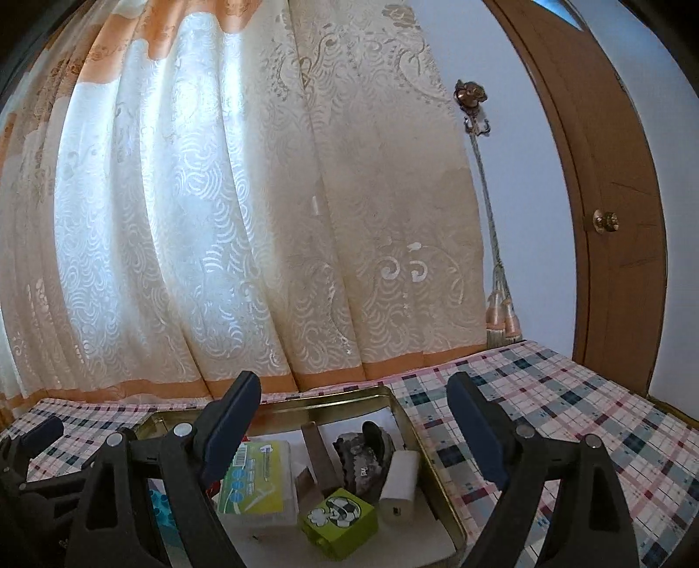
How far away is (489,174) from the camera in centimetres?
39.7

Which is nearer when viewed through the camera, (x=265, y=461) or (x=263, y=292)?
(x=265, y=461)

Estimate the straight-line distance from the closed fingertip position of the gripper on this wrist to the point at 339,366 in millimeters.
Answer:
254

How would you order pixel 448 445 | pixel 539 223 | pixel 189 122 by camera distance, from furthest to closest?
pixel 539 223, pixel 189 122, pixel 448 445

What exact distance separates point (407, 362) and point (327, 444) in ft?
0.61

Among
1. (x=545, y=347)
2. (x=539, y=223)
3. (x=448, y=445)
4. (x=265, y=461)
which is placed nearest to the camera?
(x=265, y=461)

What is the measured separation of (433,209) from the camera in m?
0.33

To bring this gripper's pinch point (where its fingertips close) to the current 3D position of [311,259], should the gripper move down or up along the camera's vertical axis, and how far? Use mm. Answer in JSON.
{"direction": "up", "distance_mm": 89}

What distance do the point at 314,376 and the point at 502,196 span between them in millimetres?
446

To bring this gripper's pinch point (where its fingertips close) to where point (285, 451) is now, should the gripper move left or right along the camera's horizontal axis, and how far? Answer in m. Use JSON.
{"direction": "left", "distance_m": 0.051}

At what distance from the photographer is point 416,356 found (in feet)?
1.26

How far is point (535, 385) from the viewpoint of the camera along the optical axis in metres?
0.27

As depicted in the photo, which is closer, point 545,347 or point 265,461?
point 265,461

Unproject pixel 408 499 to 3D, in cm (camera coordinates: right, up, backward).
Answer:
(3.5, -12.4, -13.2)

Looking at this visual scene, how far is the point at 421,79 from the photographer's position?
0.908 ft

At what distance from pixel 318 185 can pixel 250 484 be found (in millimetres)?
318

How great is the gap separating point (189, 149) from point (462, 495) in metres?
0.48

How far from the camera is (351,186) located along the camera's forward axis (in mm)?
312

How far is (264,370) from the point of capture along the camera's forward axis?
0.36 metres

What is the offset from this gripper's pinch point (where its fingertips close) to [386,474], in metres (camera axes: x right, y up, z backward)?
(0.024, -0.093, -0.040)

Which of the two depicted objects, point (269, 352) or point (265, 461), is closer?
point (265, 461)

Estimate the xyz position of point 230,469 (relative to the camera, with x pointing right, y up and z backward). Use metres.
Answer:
(-0.088, -0.121, -0.150)

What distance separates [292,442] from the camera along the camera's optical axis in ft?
0.81

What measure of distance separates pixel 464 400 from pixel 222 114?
0.43 m

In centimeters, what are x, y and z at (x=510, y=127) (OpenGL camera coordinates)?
(31.9, 35.1, -39.0)

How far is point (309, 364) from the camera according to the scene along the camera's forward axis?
374mm

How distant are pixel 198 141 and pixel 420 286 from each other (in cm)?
36.6
